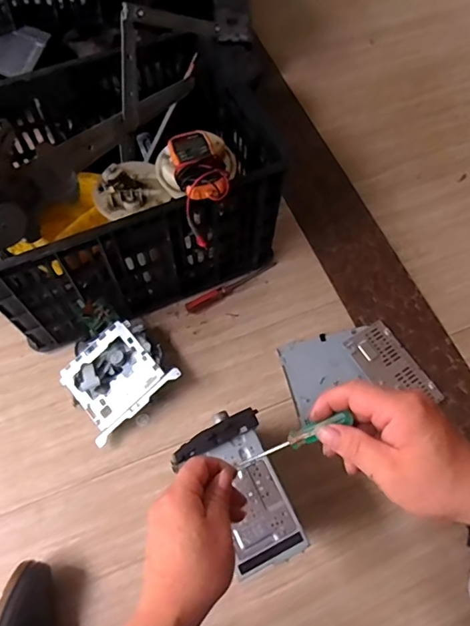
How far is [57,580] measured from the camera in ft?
2.32

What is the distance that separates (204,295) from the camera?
92.5 cm

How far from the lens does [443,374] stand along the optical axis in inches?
34.44

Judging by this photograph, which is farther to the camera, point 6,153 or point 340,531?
point 340,531

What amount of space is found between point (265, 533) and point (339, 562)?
0.21 meters

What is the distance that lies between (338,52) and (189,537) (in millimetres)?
1222

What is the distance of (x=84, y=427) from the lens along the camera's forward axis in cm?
82.6

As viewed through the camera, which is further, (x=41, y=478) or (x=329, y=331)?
(x=329, y=331)

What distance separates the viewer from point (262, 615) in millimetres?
703

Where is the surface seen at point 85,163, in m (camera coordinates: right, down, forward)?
(-0.235, -0.235, 0.770)

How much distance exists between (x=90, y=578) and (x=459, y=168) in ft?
3.48

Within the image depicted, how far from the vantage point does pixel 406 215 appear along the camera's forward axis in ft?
3.31

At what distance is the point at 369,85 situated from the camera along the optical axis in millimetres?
1181

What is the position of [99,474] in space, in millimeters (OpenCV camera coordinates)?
(-220, 263, 800)

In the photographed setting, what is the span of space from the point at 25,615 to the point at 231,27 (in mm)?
1164

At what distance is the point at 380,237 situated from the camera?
1.00m

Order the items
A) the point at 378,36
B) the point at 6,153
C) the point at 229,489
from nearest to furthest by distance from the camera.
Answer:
the point at 229,489 < the point at 6,153 < the point at 378,36

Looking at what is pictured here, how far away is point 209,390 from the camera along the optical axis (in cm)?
85.9

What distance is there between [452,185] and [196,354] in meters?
0.66

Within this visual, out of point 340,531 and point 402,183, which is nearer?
point 340,531

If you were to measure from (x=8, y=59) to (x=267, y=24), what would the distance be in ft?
2.12

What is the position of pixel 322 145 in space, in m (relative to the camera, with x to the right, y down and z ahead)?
(0.196, -0.375, 1.098)

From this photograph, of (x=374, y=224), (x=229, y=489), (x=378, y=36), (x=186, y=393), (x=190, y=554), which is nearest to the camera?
(x=190, y=554)
